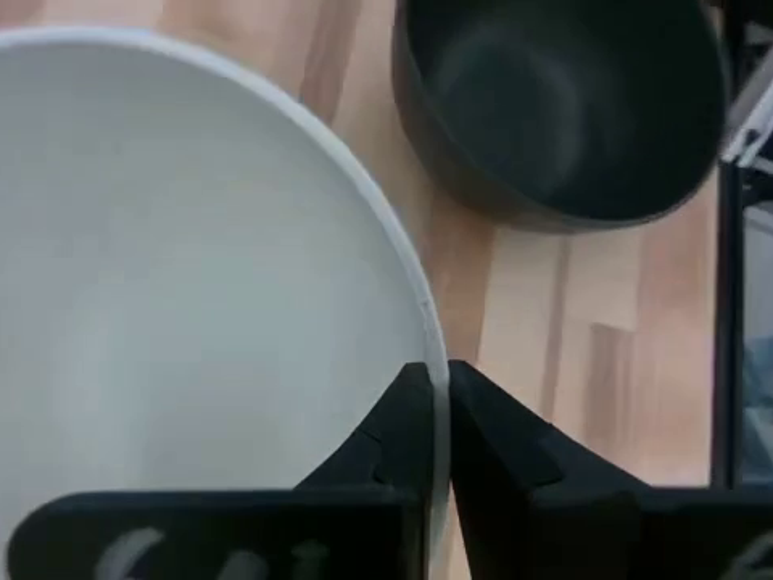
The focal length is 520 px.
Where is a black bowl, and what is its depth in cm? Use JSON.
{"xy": [562, 91], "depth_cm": 26.9}
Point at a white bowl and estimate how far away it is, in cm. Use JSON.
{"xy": [150, 311], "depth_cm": 13.4}
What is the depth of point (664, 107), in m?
0.234
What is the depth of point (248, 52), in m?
0.238
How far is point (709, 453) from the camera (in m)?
0.271
